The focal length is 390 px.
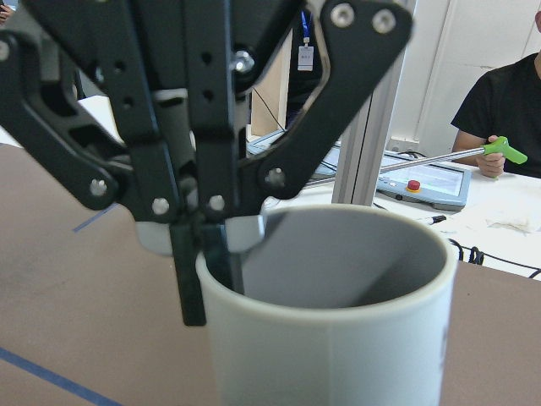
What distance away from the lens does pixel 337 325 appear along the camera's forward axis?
0.106 meters

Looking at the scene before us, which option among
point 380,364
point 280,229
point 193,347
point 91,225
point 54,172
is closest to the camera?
point 380,364

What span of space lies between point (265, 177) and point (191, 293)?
5.3 cm

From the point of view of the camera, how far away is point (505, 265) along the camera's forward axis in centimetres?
76.4

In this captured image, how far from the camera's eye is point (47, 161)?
0.129 meters

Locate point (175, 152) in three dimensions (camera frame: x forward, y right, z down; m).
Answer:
(0.136, -0.033, -0.017)

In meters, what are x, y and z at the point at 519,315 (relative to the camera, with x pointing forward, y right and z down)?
(0.513, 0.326, 0.149)

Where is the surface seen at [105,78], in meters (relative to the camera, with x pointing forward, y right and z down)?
(0.117, -0.050, -0.037)

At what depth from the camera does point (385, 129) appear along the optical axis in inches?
21.08

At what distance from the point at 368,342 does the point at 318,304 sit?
9.6 centimetres

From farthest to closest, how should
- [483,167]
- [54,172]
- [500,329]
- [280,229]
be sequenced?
[483,167], [500,329], [280,229], [54,172]

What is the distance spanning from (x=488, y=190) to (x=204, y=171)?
3.625 ft

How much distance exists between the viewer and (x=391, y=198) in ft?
3.207

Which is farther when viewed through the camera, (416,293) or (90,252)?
(90,252)

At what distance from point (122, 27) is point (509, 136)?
1.459 metres

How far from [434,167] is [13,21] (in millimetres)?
1117

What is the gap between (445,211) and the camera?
933mm

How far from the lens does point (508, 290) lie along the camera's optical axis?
555mm

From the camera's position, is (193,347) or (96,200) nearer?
(96,200)

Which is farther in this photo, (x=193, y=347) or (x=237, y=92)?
(x=193, y=347)

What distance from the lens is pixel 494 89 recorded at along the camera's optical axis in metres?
1.311

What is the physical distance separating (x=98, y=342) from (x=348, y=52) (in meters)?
0.437

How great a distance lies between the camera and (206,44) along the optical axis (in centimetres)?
11.5
